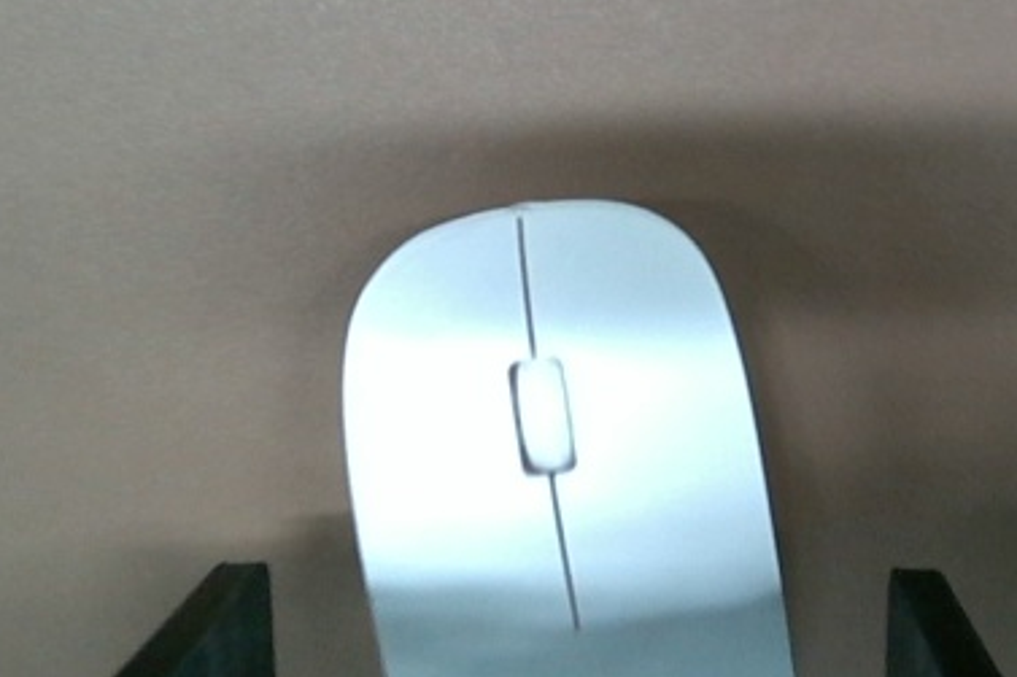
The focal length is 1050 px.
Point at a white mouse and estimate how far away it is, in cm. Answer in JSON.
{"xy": [565, 511], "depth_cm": 14.9}
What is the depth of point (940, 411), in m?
0.168
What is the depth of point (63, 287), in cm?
16.2
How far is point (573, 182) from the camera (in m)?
0.160
